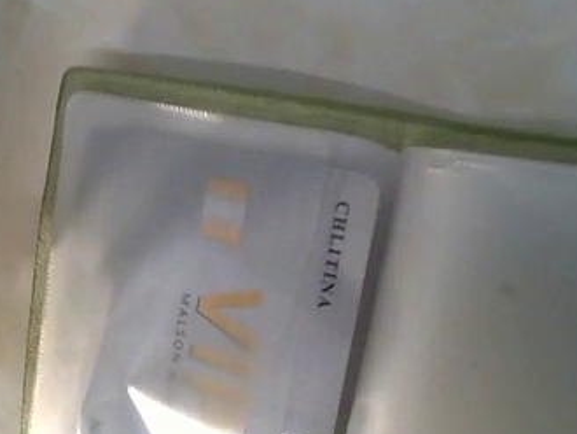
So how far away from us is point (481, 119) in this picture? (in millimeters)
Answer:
112mm.
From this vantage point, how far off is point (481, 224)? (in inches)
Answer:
4.2in.
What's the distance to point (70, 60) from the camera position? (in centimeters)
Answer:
15.2cm.
